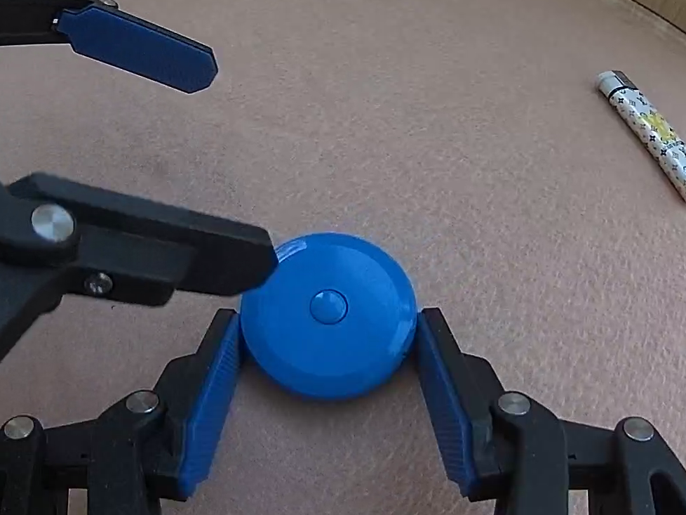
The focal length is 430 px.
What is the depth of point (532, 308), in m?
0.128
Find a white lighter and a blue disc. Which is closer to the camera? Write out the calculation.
White lighter: pixel (649, 125), depth ≈ 16.3 cm
Blue disc: pixel (330, 324), depth ≈ 11.1 cm
Depths: 11.1 < 16.3
Closer to the camera: blue disc
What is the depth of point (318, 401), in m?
0.115
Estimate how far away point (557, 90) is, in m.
0.190
